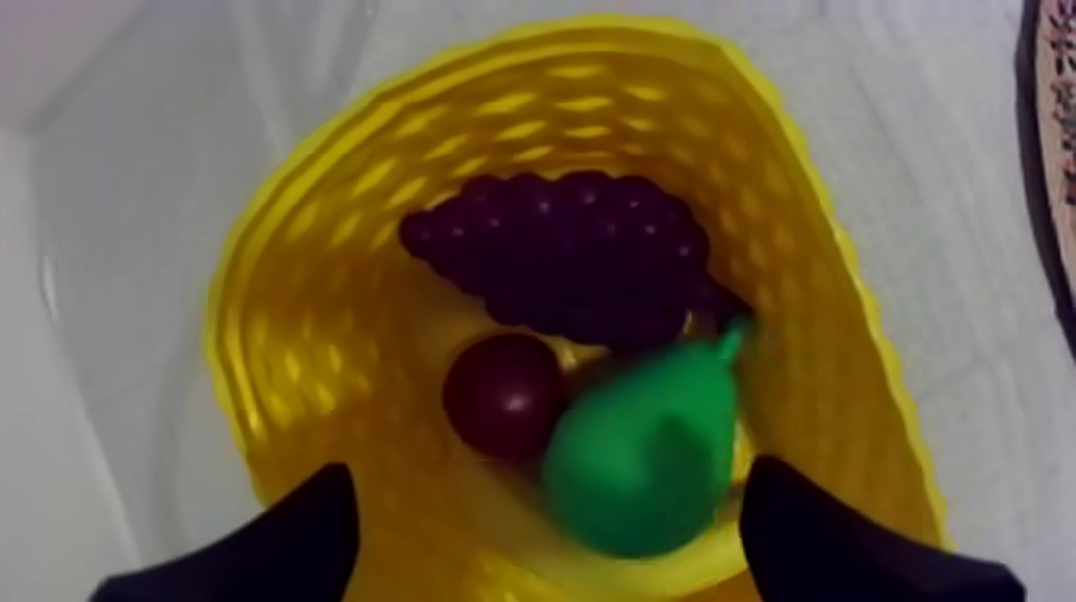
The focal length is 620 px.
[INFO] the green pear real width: 0.066m
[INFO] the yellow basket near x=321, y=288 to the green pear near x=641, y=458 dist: 0.128m
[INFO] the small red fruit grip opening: 0.044m
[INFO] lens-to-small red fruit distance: 0.227m
